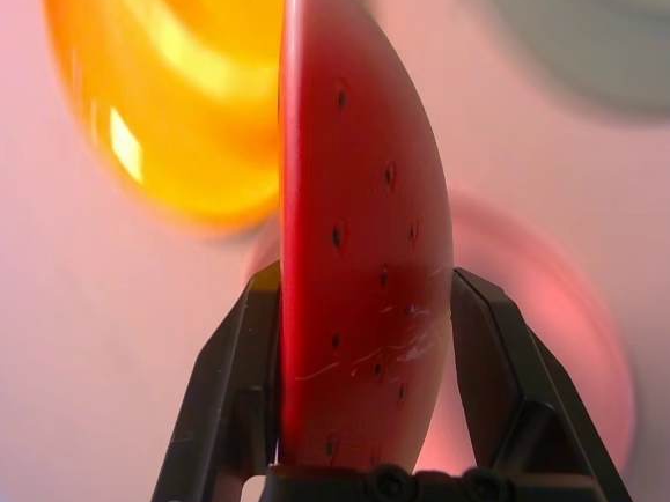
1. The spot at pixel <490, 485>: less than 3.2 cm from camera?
no
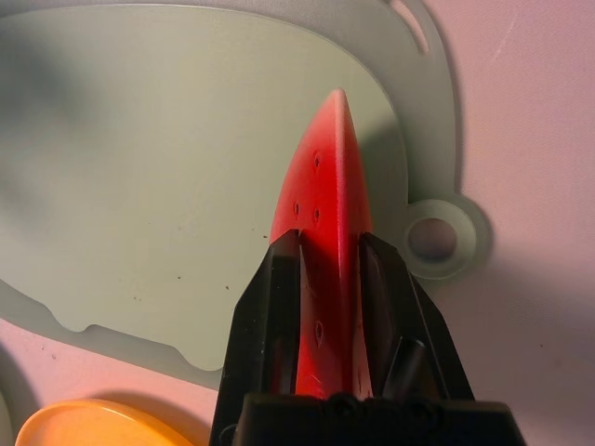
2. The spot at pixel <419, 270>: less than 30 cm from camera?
yes
